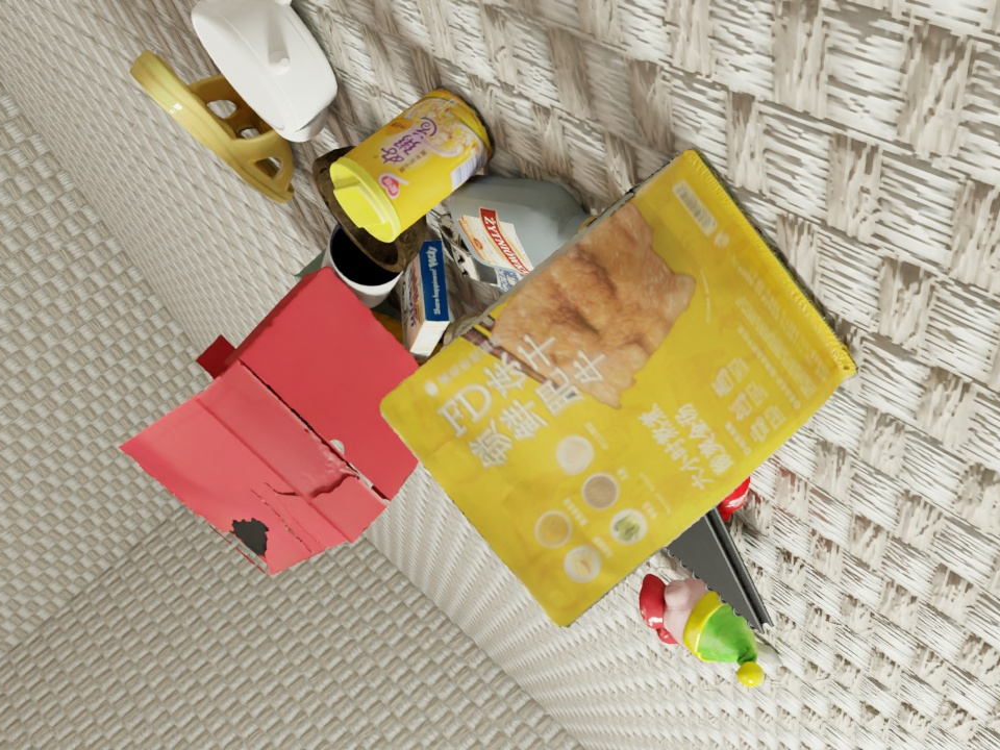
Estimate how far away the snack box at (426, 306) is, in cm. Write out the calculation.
Edges: (423, 243), (429, 356)
Real span: about 11.2 cm
Span in pixels = sqrt((429 - 423)^2 + (356 - 243)^2) = 113 px
Focal length: about 960 px
Depth = focal length * real span / span in pixels = 960 * 11.2 / 113 = 95.2 cm
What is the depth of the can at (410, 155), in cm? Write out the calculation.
Edges: (346, 215), (474, 110)
Real span: about 11.9 cm
Span in pixels = sqrt((474 - 346)^2 + (215 - 110)^2) = 166 px
Depth = focal length * real span / span in pixels = 960 * 11.9 / 166 = 68.8 cm
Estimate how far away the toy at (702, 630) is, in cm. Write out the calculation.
Edges: (639, 601), (763, 668)
Real span: about 13.9 cm
Span in pixels = sqrt((763 - 639)^2 + (668 - 601)^2) = 141 px
Depth = focal length * real span / span in pixels = 960 * 13.9 / 141 = 94.6 cm
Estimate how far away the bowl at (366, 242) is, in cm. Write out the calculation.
Edges: (316, 159), (415, 256)
Real span: about 12.3 cm
Span in pixels = sqrt((415 - 316)^2 + (256 - 159)^2) = 139 px
Depth = focal length * real span / span in pixels = 960 * 12.3 / 139 = 84.9 cm
